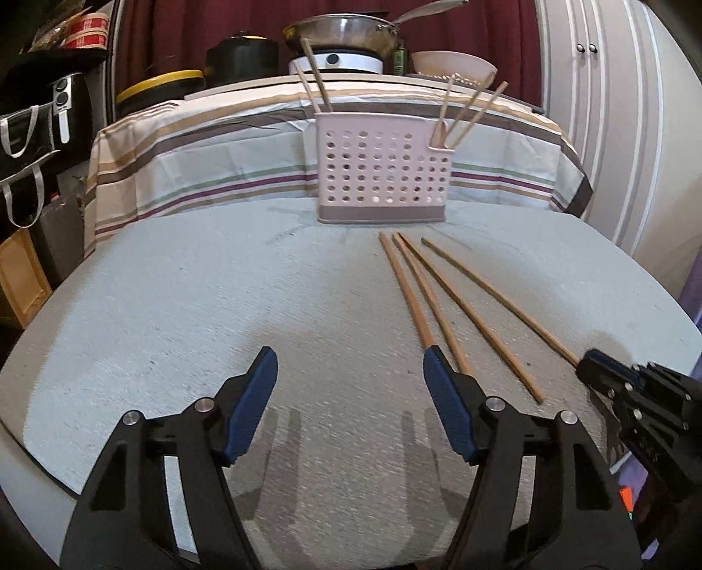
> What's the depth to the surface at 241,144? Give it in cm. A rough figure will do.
~46 centimetres
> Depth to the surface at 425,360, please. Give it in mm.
~112 millimetres
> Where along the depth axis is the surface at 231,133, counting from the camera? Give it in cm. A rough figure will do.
~44 centimetres
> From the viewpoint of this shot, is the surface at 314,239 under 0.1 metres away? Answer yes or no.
no
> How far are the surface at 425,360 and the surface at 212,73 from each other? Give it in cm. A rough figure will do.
~81 centimetres
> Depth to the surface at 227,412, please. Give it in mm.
~70 millimetres
